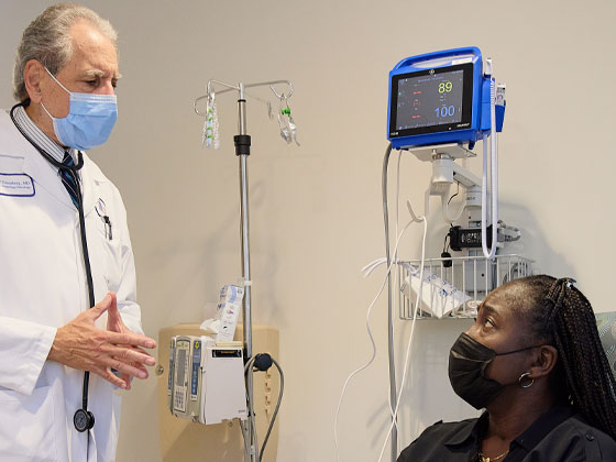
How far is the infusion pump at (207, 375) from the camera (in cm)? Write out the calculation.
Endpoints: (207, 336), (207, 425)
Real size ~ 27.4 cm
Size in pixels = 425 - 336 = 89 px
Focal length ~ 770 px
Distance from the camera = focal length * real size / size in pixels = 770 * 27.4 / 89 = 237.1 cm
